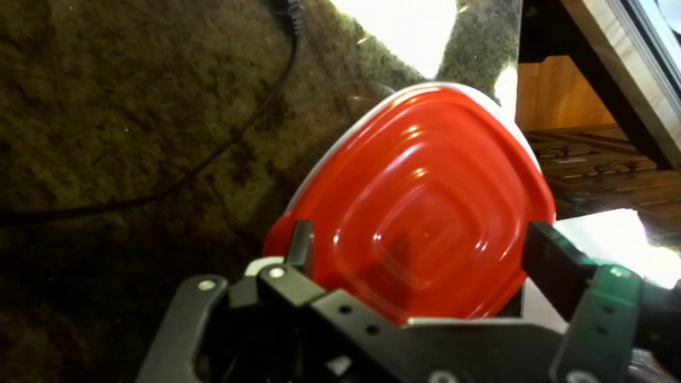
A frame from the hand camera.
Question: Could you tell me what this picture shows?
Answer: A robot gripper is reaching toward a shiny red lid with rounded corners on a dark, mottled countertop, with a black cord lying nearby and wooden furniture in the background.

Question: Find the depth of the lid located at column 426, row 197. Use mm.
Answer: 231

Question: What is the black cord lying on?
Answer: The black cord is lying on a dark, mottled stone-like surface.

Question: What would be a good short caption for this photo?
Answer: A gripper closes in on a glossy red lid on a speckled countertop.

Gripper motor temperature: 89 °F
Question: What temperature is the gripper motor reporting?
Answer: 89 °F

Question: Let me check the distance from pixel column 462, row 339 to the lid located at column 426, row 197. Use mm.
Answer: 145

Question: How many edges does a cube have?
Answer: A cube has twelve edges.

